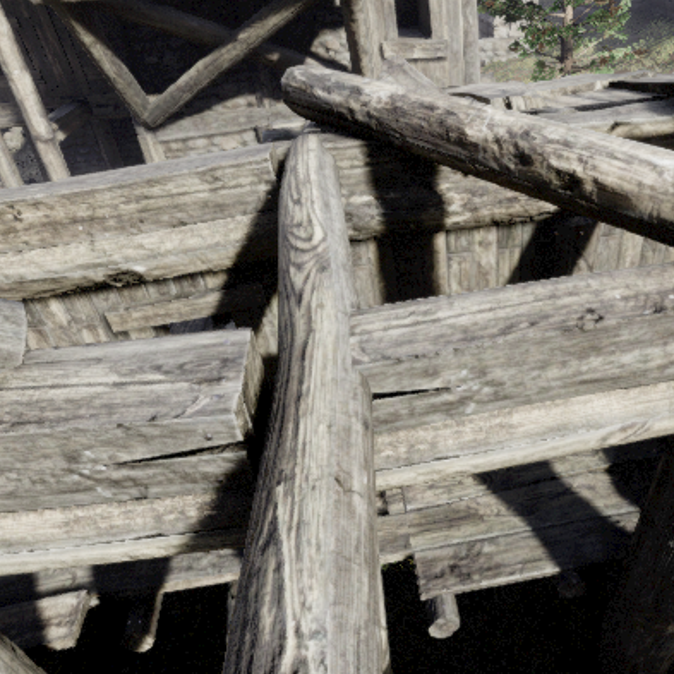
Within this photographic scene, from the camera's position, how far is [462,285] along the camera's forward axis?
505 cm

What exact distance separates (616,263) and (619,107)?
1.44 metres

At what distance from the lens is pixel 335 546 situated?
153 centimetres

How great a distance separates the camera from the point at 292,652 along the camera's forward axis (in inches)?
51.5

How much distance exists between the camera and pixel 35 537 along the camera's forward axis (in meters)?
2.41

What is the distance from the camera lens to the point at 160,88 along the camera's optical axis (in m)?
11.9

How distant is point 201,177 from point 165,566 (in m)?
3.39

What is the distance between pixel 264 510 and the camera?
5.59ft

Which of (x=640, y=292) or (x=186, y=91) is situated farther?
(x=186, y=91)

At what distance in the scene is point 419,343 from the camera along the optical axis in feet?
7.26

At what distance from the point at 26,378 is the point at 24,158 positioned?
27.4m

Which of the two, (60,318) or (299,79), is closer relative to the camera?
(299,79)

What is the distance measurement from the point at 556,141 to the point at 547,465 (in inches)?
132

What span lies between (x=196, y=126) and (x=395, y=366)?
1145 cm

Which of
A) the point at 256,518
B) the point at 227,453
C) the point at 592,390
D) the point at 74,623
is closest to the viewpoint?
the point at 256,518

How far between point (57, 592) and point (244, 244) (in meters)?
3.46

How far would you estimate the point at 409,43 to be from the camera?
1115 cm

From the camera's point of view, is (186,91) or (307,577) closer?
(307,577)

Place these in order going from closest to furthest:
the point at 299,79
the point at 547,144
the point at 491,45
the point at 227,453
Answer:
the point at 227,453, the point at 547,144, the point at 299,79, the point at 491,45

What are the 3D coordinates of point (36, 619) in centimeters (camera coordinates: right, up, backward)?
(-237, -229, -494)

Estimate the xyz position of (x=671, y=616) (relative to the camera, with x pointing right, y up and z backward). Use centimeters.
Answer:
(246, -205, -374)

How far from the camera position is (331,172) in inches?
147

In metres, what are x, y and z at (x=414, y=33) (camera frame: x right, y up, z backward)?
(2.62, 9.97, -17.57)
